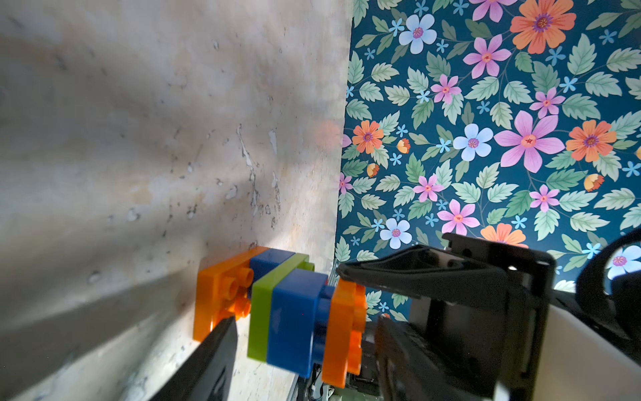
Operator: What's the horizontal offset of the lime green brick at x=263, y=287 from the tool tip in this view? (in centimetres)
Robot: 1.9 centimetres left.
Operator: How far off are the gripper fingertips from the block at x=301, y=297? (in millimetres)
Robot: Approx. 18 millimetres.
